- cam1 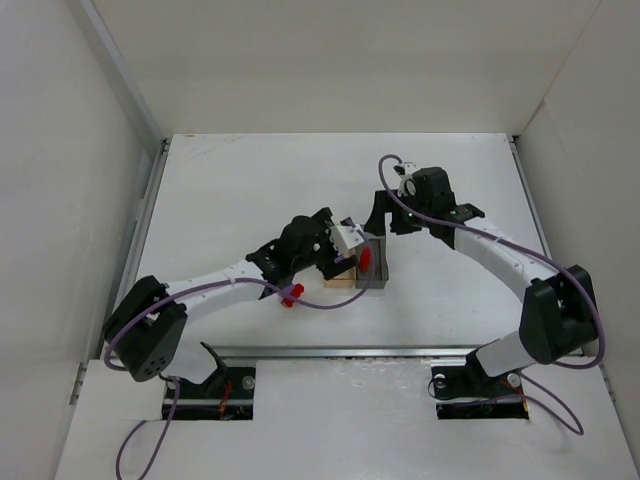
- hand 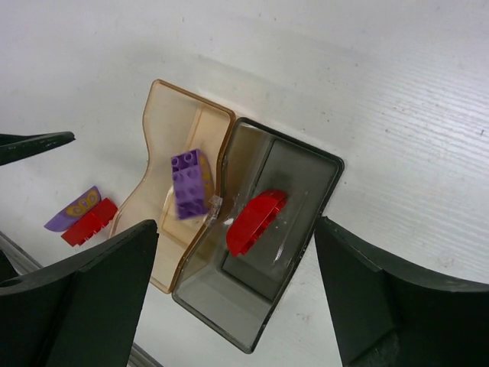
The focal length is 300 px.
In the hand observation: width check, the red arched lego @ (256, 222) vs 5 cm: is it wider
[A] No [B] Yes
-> [A] No
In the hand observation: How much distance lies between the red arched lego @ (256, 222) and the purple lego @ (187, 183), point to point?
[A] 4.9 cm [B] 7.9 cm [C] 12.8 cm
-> [B] 7.9 cm
